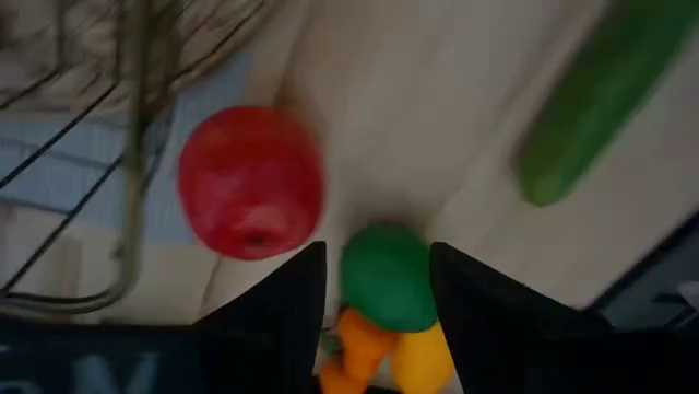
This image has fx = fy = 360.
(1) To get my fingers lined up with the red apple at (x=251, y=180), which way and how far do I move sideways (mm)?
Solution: Left: 57 millimeters.
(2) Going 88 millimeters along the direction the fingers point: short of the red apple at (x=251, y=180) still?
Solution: No.
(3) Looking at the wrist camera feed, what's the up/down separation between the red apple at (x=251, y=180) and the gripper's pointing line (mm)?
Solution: Up: 8 millimeters.
